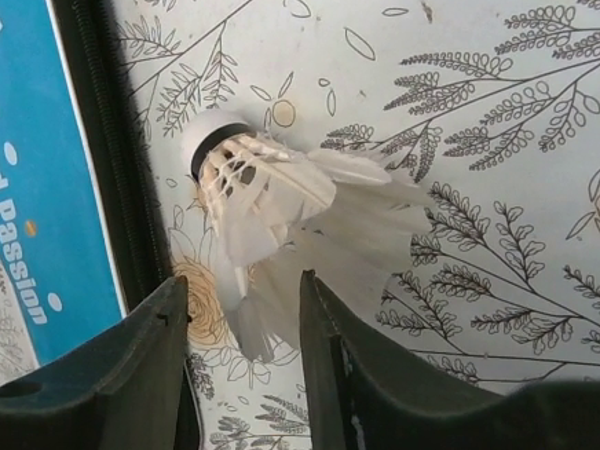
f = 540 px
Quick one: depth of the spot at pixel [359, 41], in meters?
~0.16 meters

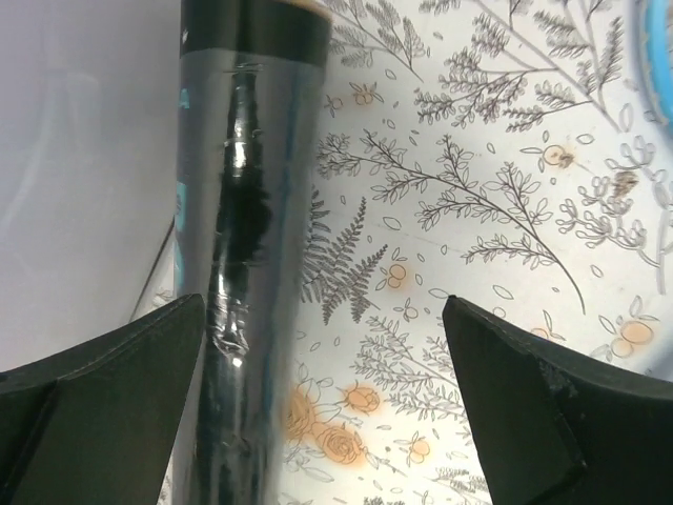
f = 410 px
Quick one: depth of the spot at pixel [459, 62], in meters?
~0.19 meters

